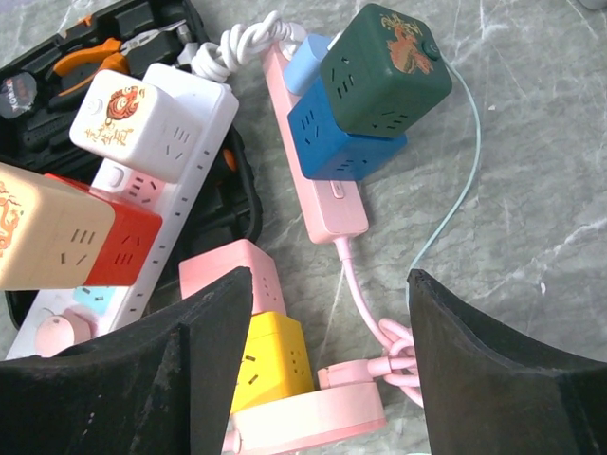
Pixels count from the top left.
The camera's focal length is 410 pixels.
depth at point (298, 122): 31.1 cm
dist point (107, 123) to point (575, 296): 35.2 cm
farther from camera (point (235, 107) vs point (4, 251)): Point (235, 107)
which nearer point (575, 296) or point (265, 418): Point (265, 418)
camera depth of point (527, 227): 30.6 cm
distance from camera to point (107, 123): 28.5 cm
